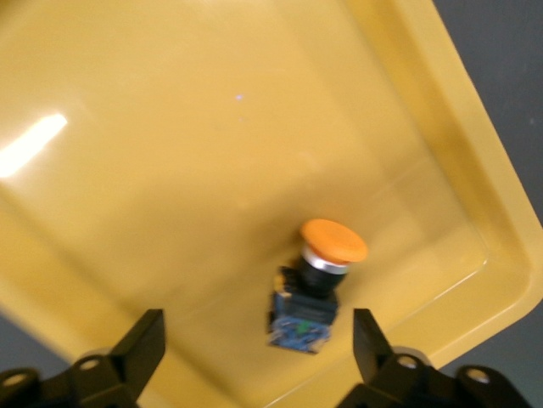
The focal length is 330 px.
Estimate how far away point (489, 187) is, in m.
0.184
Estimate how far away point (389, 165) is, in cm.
19.6
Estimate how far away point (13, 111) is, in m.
0.169
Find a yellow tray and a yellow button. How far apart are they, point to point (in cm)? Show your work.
Yellow tray: pixel (229, 122), depth: about 18.0 cm
Yellow button: pixel (328, 238), depth: about 17.8 cm
Difference across the image: about 8.3 cm
Depth difference = 18.0 - 17.8 = 0.2 cm
Straight-line distance = sqrt(difference across the image^2 + depth difference^2) = sqrt(8.3^2 + 0.2^2) = 8.3 cm
